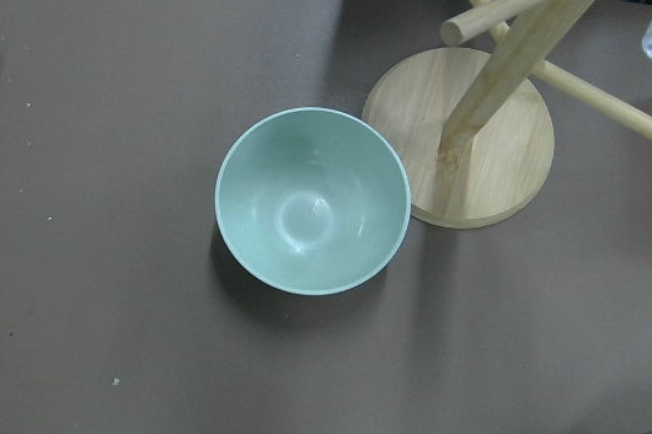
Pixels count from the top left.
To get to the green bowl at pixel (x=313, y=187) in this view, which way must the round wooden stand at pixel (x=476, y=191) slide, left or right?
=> left
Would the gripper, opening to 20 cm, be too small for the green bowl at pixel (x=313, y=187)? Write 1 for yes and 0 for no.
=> 0
